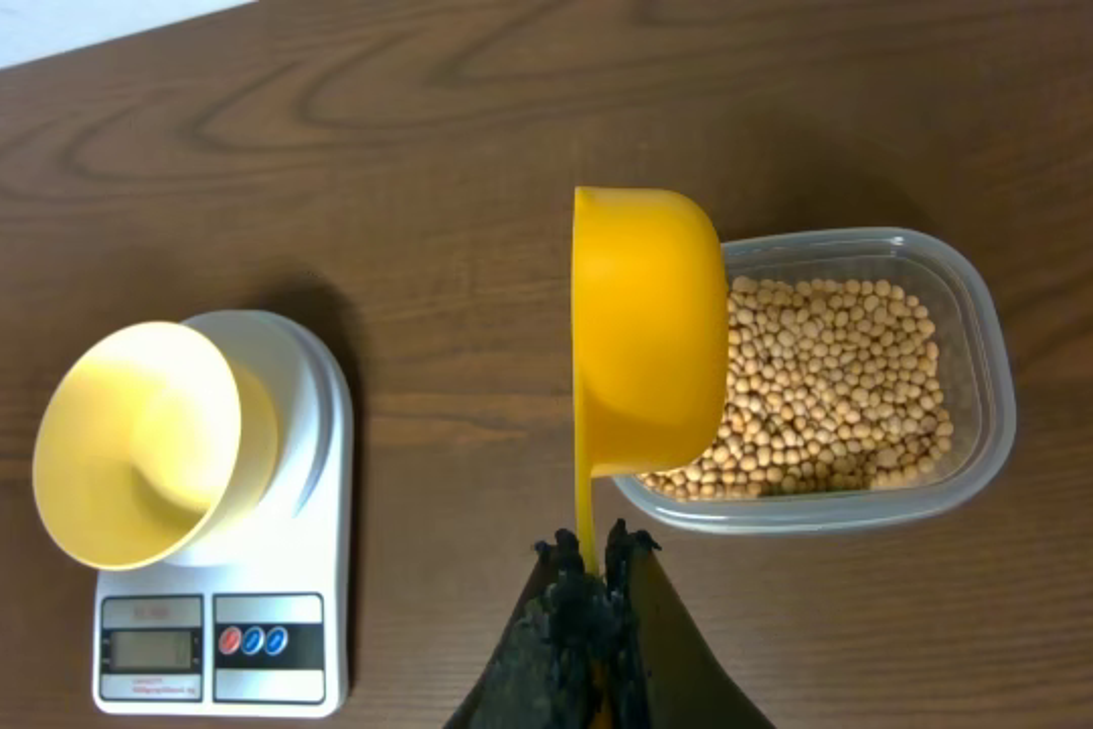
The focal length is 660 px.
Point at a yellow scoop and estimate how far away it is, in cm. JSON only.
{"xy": [634, 383], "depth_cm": 10.6}
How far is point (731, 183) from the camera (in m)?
0.37
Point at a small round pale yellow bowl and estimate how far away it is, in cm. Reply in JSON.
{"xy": [158, 432], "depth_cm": 35.9}
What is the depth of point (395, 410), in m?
0.38
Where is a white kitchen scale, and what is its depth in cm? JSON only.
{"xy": [221, 620], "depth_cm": 34.9}
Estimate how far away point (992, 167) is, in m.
0.34
